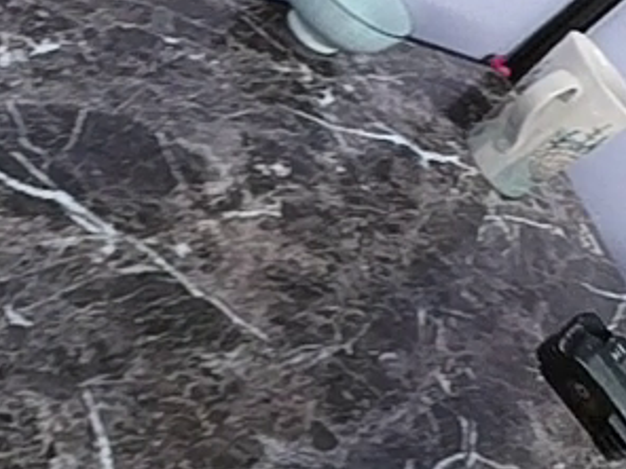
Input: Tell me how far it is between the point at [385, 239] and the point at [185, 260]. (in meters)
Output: roughly 0.164m
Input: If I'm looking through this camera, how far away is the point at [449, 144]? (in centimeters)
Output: About 61.7cm from the camera.
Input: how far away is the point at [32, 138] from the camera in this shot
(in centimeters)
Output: It's about 33.8cm away.
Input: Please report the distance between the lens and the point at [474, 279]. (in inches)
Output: It's roughly 20.6in from the lens.
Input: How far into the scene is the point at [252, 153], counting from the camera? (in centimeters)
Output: Close to 43.8cm.
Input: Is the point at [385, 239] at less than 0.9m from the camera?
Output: yes
